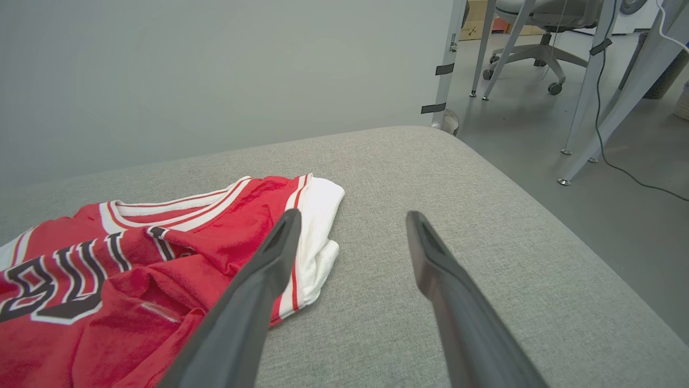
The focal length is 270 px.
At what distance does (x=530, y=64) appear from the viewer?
1849mm

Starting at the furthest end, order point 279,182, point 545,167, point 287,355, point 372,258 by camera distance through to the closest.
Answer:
point 545,167, point 279,182, point 372,258, point 287,355

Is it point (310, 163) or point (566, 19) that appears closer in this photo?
point (310, 163)

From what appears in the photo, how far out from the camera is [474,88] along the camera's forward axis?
4.936ft

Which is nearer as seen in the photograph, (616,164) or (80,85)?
(80,85)

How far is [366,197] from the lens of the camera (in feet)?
0.97

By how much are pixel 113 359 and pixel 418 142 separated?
1.311ft

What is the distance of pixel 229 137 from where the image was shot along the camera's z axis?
607 mm

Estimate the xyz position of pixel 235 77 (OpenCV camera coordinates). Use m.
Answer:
(-0.220, -0.233, 0.532)

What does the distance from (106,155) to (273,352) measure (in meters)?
0.65

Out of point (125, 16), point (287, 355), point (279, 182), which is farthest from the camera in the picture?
point (125, 16)

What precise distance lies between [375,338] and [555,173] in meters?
1.07

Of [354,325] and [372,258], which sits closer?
[354,325]

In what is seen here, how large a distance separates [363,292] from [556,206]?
89.7 cm

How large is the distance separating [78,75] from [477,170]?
711mm

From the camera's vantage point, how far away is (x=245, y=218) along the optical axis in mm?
258

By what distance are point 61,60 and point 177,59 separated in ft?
0.67

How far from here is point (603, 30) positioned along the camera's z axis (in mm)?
728

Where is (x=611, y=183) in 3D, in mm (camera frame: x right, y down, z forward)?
(928, -32, 880)

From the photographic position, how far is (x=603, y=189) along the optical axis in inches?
33.83

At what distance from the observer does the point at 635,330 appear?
18.7 cm

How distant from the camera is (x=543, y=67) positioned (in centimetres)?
178.9

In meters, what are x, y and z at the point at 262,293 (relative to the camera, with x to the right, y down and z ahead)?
(-0.022, 0.028, 0.072)
